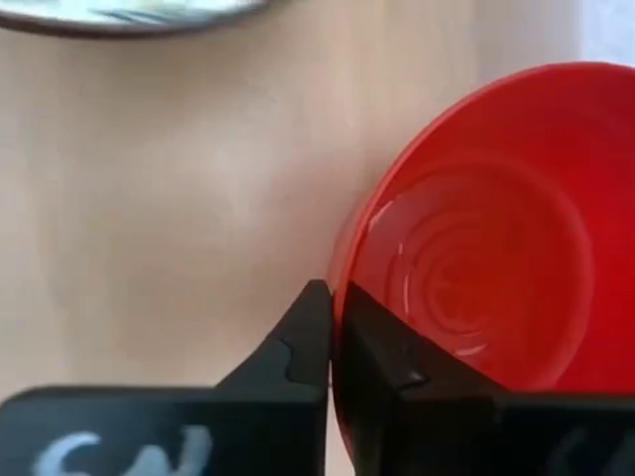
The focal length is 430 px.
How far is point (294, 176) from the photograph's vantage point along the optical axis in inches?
5.29

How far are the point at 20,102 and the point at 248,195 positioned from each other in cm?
6.4

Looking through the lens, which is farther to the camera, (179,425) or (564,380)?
(564,380)

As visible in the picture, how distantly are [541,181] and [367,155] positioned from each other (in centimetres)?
6.0

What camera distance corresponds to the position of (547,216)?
0.503ft

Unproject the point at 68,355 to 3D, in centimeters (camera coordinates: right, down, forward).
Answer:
(-6.7, 3.2, 11.1)

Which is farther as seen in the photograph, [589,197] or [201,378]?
[589,197]

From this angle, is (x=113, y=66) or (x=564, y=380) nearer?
(x=113, y=66)

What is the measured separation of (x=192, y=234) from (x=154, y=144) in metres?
0.03

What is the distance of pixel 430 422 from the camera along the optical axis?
50 millimetres

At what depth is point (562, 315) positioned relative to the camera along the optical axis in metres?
0.16

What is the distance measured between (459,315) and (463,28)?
0.340 feet

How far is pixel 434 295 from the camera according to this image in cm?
14.8

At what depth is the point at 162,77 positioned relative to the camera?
4.63 inches

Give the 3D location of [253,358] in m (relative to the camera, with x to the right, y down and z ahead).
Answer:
(-0.010, 0.019, 0.066)

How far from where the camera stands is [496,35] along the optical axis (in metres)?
0.16

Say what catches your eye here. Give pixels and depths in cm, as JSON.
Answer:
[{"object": "red bowl", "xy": [490, 251], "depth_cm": 15.1}]

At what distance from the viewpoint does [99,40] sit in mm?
111
